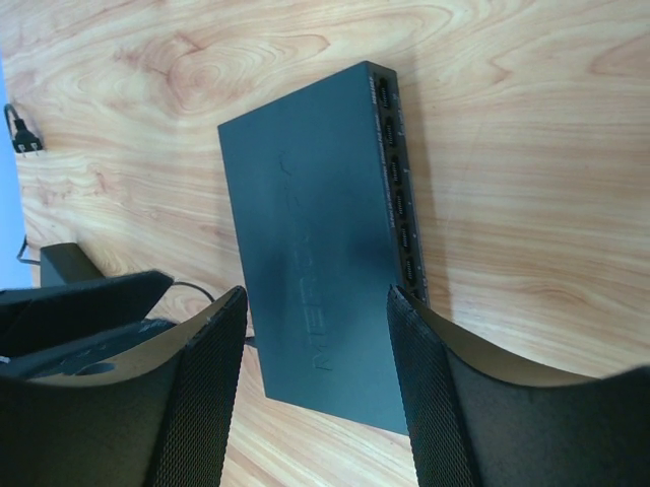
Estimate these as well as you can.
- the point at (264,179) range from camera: 20.1 cm
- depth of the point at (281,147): 19.0 cm
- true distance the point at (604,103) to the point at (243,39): 18.8 cm
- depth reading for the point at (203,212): 28.3 cm
